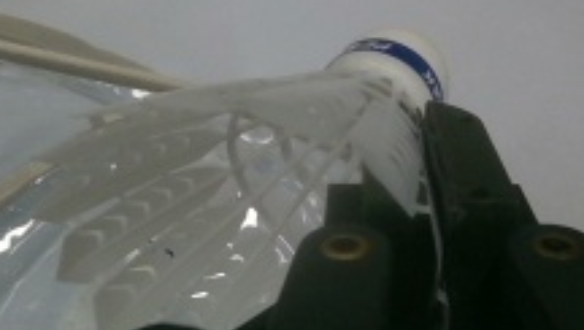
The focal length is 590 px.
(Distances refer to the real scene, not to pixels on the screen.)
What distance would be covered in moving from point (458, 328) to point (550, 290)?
20 mm

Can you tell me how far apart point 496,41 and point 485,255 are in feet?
1.260

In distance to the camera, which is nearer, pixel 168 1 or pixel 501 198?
pixel 501 198

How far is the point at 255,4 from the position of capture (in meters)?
0.413

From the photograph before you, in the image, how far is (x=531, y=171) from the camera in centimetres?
39.2

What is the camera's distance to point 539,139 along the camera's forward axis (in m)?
0.400

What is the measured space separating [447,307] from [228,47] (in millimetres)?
341

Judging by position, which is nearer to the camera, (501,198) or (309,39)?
(501,198)

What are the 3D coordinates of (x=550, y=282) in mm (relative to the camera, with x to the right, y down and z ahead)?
(29, 13, 64)

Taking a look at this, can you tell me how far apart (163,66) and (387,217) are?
0.326 metres

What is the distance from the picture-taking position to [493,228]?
0.249 ft

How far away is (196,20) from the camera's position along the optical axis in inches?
15.90

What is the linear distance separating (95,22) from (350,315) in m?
0.376

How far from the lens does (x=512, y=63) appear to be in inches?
16.47

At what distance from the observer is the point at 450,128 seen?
10.6 cm

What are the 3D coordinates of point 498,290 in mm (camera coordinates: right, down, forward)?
(27, 16, 76)

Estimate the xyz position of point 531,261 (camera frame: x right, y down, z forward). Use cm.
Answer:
(2.8, 1.1, 6.8)

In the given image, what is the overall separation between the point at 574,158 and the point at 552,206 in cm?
4.3

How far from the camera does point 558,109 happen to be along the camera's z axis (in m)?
0.410

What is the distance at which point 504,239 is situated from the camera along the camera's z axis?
0.075m
